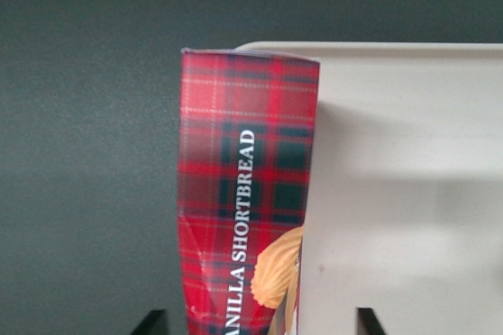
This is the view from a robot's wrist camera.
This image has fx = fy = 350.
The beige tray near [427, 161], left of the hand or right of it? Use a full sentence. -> With the gripper as reference, the beige tray near [427, 161] sits to the right.
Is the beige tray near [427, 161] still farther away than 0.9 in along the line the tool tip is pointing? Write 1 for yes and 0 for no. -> 1
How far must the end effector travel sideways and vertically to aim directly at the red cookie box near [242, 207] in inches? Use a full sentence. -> The gripper is lined up with the red cookie box near [242, 207] once it moves 0.0 in left and 2.4 in up.
